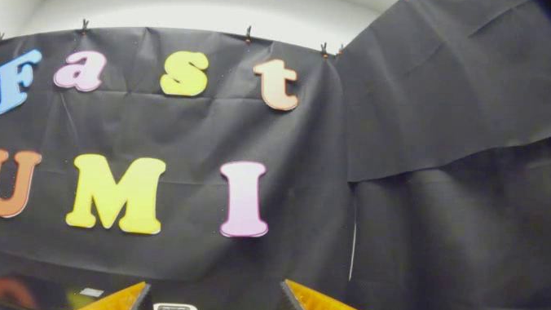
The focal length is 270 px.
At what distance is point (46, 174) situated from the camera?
70.4 centimetres

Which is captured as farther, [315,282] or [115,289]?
[315,282]

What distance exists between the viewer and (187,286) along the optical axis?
79.0 cm

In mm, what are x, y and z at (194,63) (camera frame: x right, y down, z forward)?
(-347, -493, 1102)

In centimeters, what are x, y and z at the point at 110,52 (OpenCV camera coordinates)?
(-71.3, -57.4, 94.7)

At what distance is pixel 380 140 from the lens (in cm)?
99.3

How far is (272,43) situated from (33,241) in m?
1.538

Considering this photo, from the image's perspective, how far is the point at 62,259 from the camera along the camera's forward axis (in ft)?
2.075

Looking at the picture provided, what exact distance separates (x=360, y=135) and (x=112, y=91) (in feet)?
3.558

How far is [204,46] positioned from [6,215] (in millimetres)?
1256

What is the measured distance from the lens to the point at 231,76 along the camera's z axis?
116.3 centimetres

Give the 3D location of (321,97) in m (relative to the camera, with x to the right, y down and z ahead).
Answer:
(0.234, -0.315, 1.235)

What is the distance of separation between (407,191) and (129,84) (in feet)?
3.873

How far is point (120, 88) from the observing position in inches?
36.66

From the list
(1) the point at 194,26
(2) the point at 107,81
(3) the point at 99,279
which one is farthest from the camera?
(1) the point at 194,26

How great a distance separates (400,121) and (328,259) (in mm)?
667

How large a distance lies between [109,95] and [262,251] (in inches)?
37.82

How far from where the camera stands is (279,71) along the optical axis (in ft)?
4.030

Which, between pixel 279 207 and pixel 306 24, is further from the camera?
pixel 306 24

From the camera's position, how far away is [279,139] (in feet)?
3.586

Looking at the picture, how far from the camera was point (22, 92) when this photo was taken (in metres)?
0.730

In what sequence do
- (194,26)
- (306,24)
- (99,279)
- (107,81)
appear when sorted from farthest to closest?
(306,24)
(194,26)
(107,81)
(99,279)

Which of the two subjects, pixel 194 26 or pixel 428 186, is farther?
pixel 194 26
